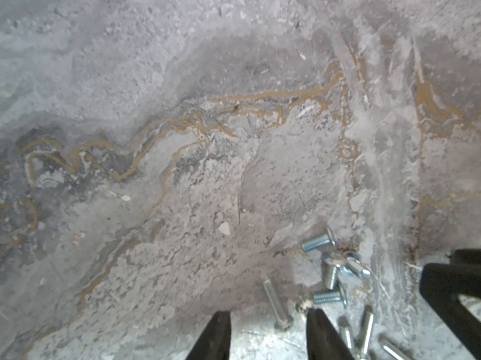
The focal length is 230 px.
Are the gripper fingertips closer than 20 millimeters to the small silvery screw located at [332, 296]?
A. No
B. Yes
A

